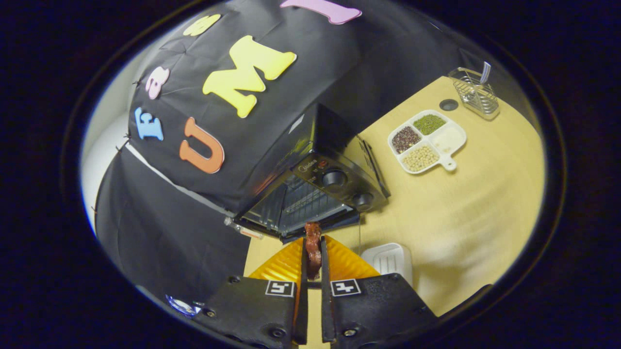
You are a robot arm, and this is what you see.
The range from the camera to point column 350, row 159 is 0.226m.
In the comparison between the toaster oven @ column 335, row 174 and point column 230, row 109, the closer to the camera is the toaster oven @ column 335, row 174.
From the toaster oven @ column 335, row 174 to point column 274, row 63 it is 0.530m.
